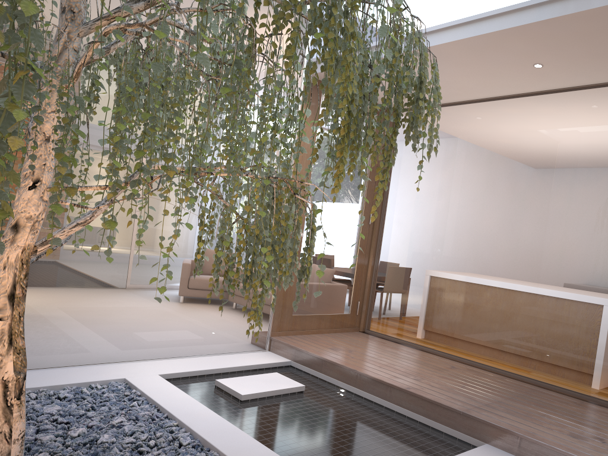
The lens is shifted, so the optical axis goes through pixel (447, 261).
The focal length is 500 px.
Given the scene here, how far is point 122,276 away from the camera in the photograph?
12.2ft

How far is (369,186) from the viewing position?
17.6ft

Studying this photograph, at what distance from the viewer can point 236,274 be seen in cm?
218

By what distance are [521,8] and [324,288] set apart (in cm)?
318

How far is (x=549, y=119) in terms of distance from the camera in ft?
13.9

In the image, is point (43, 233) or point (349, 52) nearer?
point (349, 52)

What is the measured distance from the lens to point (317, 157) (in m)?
1.82

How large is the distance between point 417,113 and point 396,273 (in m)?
3.62

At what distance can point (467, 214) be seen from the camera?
186 inches

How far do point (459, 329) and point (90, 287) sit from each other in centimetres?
294

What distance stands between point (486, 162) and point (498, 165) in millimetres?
142

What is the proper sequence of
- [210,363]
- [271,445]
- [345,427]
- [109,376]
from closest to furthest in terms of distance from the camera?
[271,445]
[345,427]
[109,376]
[210,363]

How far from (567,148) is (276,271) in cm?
290

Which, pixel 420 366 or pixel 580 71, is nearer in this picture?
pixel 580 71

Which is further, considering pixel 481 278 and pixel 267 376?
pixel 481 278

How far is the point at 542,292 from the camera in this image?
4.15 metres

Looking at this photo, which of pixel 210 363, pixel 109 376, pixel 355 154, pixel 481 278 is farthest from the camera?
pixel 481 278

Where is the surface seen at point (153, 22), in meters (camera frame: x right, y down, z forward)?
(-0.79, -0.64, 1.33)

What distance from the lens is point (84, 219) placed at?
1.58 m

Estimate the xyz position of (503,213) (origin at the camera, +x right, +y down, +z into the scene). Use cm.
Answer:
(52, -43, 447)

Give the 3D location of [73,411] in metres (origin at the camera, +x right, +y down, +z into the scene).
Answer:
(-2.09, 0.85, 2.84)

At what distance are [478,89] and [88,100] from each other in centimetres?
371

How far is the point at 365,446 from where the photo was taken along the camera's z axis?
2921 millimetres
